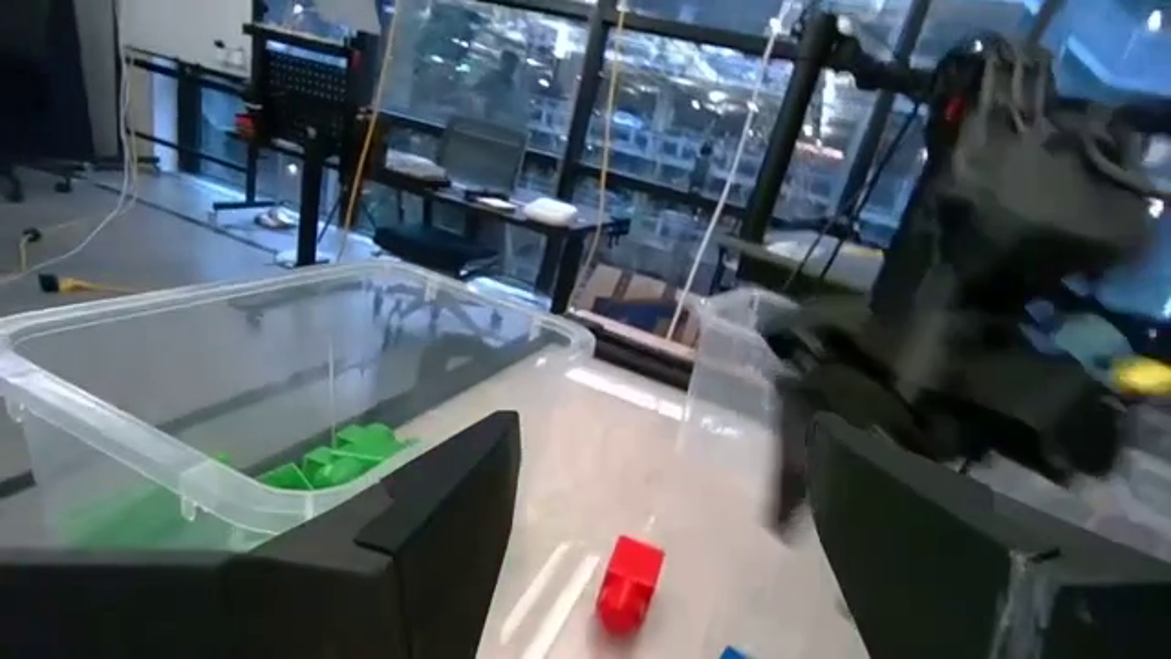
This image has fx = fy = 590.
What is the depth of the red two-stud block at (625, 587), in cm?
36.1
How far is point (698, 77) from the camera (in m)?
3.11
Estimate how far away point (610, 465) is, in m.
0.53
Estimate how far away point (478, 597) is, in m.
0.08
